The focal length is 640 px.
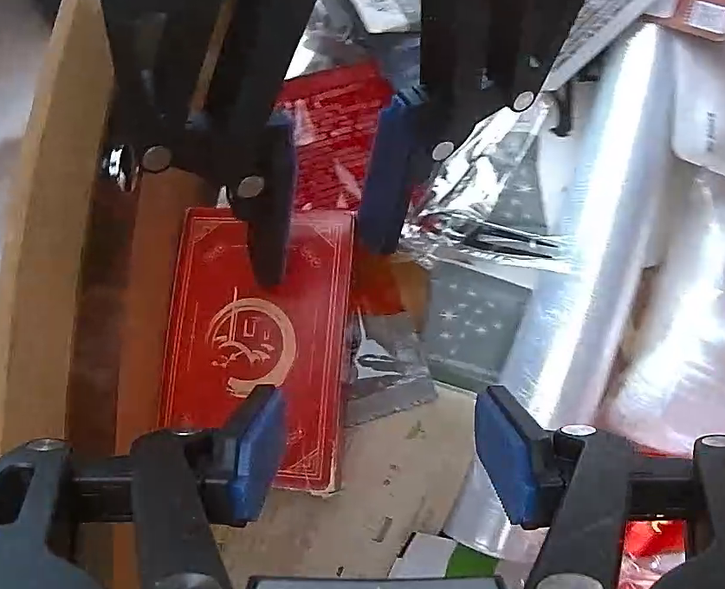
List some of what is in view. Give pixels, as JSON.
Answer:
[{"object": "red packet", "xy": [332, 140]}]

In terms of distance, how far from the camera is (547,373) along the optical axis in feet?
0.92

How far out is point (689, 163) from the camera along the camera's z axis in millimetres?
282

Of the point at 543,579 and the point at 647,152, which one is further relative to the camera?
the point at 647,152

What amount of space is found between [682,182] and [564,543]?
27.0cm

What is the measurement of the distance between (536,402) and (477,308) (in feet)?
0.17

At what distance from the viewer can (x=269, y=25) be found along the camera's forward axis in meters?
0.14

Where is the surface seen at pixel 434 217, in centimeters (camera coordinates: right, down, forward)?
(3.4, -3.6, 30.3)

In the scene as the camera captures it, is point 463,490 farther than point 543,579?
Yes

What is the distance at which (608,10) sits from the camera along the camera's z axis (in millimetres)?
281

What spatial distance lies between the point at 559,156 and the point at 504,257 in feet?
0.21

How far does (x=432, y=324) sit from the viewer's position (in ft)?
0.98

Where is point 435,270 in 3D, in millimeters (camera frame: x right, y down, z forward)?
(34, -11, 301)

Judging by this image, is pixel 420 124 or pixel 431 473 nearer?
pixel 420 124

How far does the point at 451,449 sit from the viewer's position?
0.937 ft

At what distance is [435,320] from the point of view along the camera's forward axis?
11.75 inches

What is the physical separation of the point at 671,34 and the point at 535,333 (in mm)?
165

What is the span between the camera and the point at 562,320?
0.929 ft
